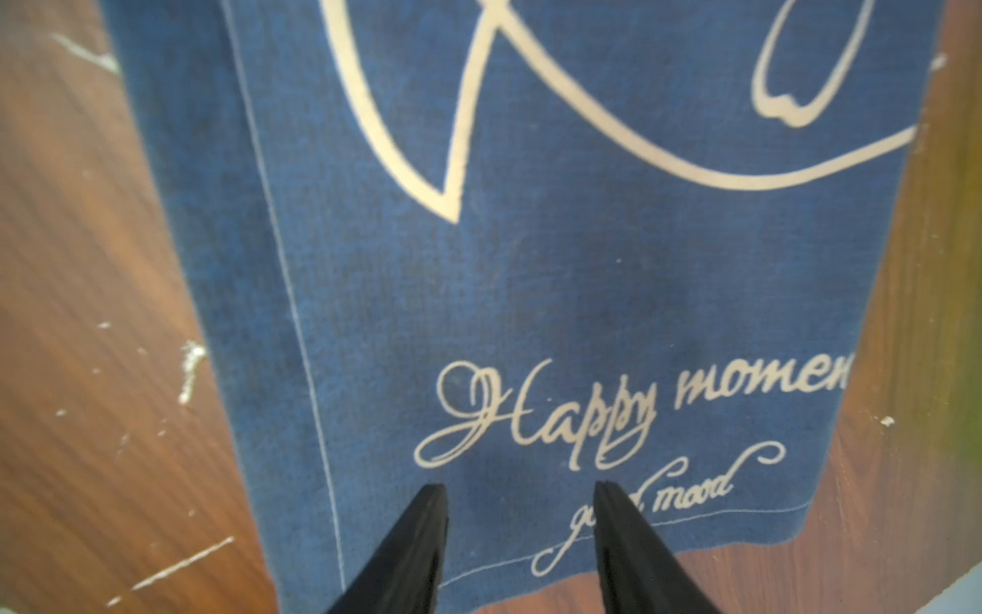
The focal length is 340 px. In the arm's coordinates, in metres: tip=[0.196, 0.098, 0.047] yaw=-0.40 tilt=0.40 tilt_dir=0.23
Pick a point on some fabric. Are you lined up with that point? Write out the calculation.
Fabric: pixel (530, 224)
Going straight down, the gripper lands at: (469, 437)
Gap right in the image ≈ 0.017 m
Gap up in the image ≈ 0.070 m
Image right, in the arm's axes = (cos(yaw), sin(yaw)) = (cos(-0.40), sin(-0.40)) = (0.921, -0.389)
Image up, in the arm's axes = (-sin(yaw), cos(yaw)) = (0.389, 0.921)
Move = gap right · image right + gap up · image up = 0.017 · (0.921, -0.389) + 0.070 · (0.389, 0.921) = (0.043, 0.058) m
Target = tip + move = (0.196, 0.098) + (0.043, 0.058) = (0.239, 0.156) m
Length of the move = √(0.043² + 0.058²) = 0.072 m
Lined up (within 0.02 m)? 0.072 ≥ 0.02, so no
